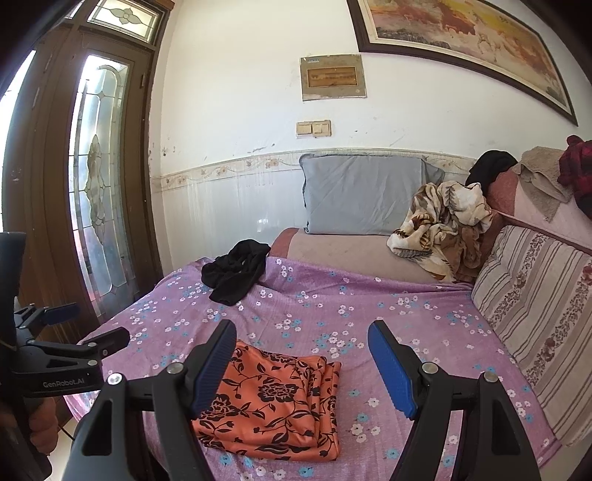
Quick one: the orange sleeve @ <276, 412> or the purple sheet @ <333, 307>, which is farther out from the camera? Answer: The purple sheet
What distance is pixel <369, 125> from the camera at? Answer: About 0.935 meters
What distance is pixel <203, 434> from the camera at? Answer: About 0.263 meters
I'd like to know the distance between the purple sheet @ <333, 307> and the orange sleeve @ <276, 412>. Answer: About 0.485 meters
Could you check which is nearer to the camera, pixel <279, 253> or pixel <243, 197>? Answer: Pixel <279, 253>
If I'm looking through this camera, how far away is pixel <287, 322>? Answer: About 0.693 meters
